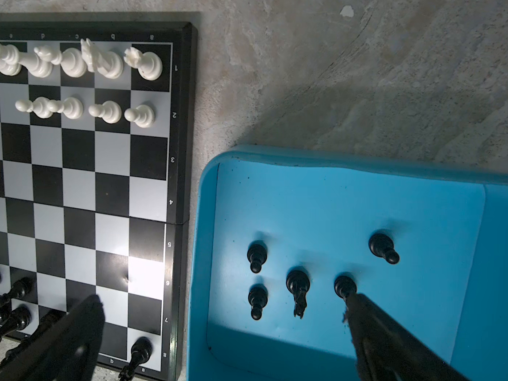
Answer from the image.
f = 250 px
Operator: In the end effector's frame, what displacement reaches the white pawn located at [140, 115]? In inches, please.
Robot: Left by 2.2 in, then up by 1.6 in, then forward by 4.3 in.
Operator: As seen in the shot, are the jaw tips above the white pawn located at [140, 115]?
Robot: No.
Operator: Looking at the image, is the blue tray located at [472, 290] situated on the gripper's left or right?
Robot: Right.
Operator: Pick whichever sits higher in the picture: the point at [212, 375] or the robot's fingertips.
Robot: The robot's fingertips.
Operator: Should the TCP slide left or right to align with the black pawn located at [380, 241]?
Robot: Right.
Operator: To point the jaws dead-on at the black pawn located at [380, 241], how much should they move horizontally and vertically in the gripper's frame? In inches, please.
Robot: Right by 4.4 in, then down by 1.3 in.
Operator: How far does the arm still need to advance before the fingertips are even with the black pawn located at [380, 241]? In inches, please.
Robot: Roughly 2.8 in.
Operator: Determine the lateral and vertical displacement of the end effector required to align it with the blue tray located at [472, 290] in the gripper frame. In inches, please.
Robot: Right by 6.7 in, then down by 2.3 in.
